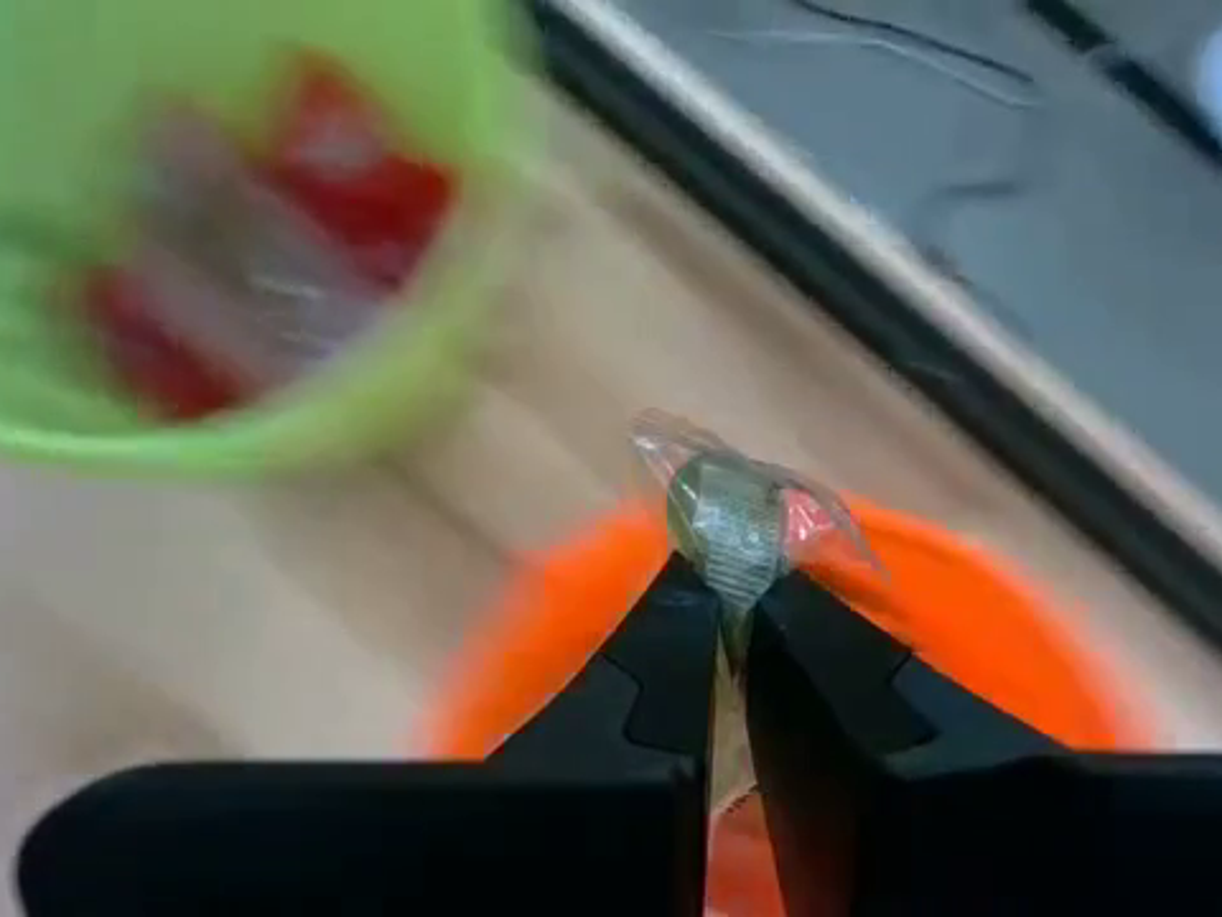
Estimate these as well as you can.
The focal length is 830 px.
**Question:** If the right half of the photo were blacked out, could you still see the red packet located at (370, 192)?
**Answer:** yes

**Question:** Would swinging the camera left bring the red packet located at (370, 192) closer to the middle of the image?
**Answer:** yes

